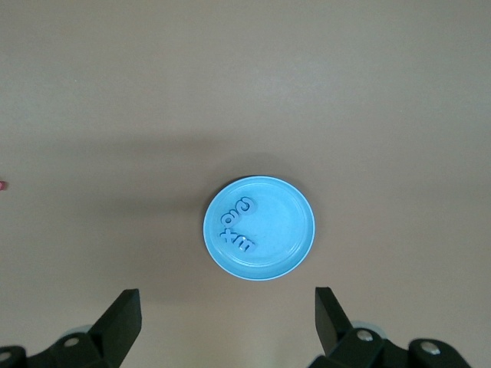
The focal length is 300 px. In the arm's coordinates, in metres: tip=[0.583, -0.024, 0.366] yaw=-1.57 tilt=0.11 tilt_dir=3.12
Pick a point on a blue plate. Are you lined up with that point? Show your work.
Blue plate: at (288, 229)
Spot straight below the gripper: (239, 172)
Gap right in the image: about 0.089 m
Gap up in the image: about -0.108 m
Image right, in the arm's axes = (cos(yaw), sin(yaw)) = (cos(-1.57), sin(-1.57)) = (0.001, -1.000)
Image up, in the arm's axes = (-sin(yaw), cos(yaw)) = (1.000, 0.001)
Move = gap right * image right + gap up * image up = 0.089 * (0.001, -1.000) + (-0.108) * (1.000, 0.001) = (-0.108, -0.089) m
Goal = tip + move = (0.583, -0.024) + (-0.108, -0.089) = (0.475, -0.113) m
Distance to move = sqrt((-0.108)^2 + (-0.089)^2) = 0.140 m
Lined up (within 0.02 m)? 0.140 >= 0.02, so no
